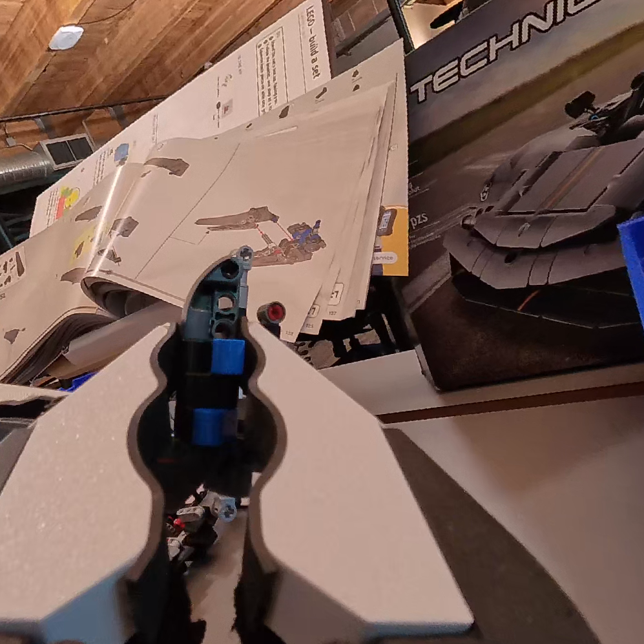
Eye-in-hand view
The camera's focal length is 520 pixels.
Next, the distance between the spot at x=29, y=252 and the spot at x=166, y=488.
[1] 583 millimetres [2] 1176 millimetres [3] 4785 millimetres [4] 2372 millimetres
1
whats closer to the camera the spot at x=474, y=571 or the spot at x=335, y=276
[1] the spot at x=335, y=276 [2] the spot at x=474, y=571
2
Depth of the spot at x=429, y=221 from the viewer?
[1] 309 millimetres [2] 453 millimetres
2
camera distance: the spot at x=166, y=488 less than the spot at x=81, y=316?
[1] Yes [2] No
1
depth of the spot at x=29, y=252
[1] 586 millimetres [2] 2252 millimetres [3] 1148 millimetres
1
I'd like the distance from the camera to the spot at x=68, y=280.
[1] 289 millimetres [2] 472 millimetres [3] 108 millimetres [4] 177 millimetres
2
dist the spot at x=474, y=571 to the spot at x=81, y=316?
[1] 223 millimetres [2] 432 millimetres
2
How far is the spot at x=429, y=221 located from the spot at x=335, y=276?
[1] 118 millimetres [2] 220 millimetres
1
